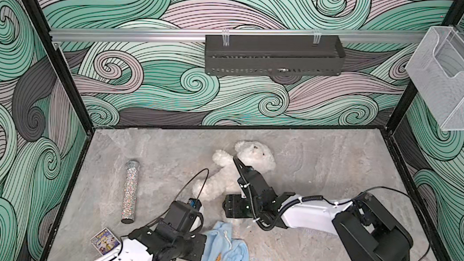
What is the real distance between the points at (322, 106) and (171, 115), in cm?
58.0
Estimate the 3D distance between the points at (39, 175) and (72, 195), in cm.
11.9
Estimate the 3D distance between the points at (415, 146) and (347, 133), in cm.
23.1
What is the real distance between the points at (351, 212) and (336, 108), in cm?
72.9
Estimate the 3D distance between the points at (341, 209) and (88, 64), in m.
0.92
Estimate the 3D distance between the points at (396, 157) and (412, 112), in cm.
17.4
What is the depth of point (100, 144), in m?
1.19
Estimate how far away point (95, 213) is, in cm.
99.4
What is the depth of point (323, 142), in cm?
118.9
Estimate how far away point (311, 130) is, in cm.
124.7
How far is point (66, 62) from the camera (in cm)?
105.5
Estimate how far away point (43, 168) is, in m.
0.98
